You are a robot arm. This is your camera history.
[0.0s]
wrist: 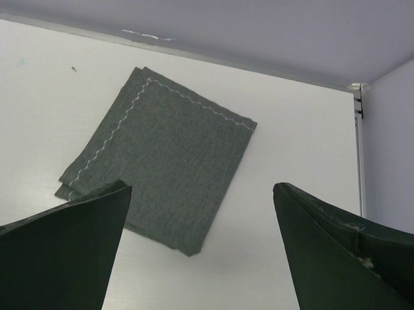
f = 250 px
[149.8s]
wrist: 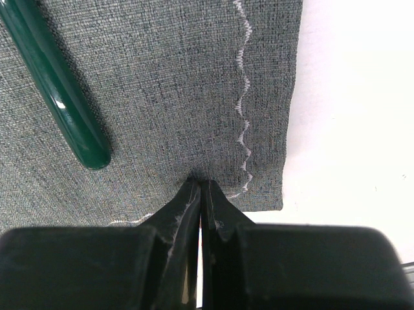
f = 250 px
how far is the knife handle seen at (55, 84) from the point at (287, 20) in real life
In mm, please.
93 mm
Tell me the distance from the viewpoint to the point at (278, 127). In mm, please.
130 mm
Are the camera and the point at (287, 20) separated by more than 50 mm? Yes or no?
Yes
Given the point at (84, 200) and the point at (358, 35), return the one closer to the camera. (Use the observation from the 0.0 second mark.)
The point at (84, 200)
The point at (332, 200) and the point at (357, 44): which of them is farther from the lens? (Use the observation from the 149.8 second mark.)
The point at (332, 200)
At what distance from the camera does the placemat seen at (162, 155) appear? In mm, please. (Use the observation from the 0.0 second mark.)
436 mm
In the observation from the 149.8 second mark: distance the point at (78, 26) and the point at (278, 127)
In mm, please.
98 mm
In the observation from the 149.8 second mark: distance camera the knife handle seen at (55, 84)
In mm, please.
97 mm
